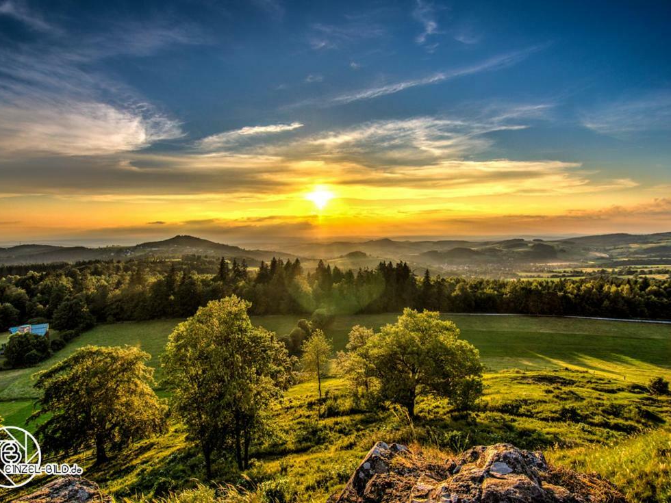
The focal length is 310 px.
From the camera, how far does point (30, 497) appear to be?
7.83m

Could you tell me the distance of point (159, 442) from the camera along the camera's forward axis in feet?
117

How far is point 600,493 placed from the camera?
618cm

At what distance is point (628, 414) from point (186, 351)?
139 feet

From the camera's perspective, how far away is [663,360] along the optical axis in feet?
216

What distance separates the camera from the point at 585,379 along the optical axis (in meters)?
44.6

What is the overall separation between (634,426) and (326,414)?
29.5 metres

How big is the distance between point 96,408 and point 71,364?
6.00 meters

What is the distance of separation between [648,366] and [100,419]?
92540 millimetres

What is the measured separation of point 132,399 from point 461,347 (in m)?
35.0

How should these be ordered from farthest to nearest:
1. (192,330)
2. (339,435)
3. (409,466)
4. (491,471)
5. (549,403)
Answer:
(549,403), (339,435), (192,330), (409,466), (491,471)

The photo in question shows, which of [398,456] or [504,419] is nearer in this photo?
[398,456]

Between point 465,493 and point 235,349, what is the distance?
66.3 ft

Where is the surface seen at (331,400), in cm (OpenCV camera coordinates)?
(-52, 1943, 3966)

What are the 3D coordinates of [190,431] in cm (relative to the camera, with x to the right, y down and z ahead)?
(-1034, 1295, 2189)

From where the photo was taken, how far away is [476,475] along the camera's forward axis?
5.92 meters

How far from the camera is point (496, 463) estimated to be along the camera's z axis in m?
6.10

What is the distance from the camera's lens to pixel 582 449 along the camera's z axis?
12130mm

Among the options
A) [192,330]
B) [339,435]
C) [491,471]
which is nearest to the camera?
[491,471]

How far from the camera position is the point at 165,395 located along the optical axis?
54.5 m

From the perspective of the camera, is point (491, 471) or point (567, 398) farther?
point (567, 398)

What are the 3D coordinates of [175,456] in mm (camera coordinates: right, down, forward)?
(-14636, 18994, 28182)
